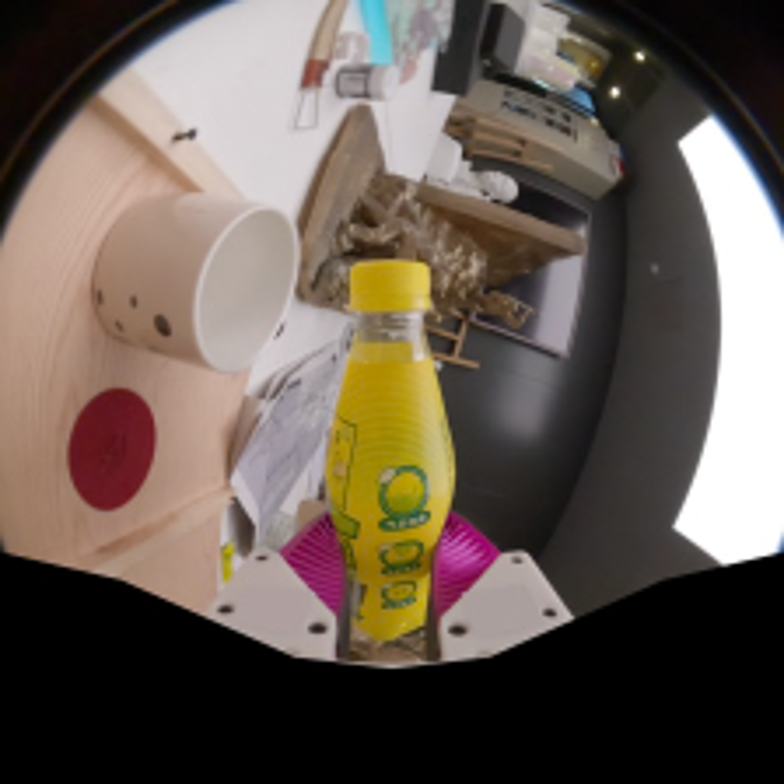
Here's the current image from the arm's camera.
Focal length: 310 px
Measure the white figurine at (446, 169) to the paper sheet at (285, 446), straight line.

1.690m

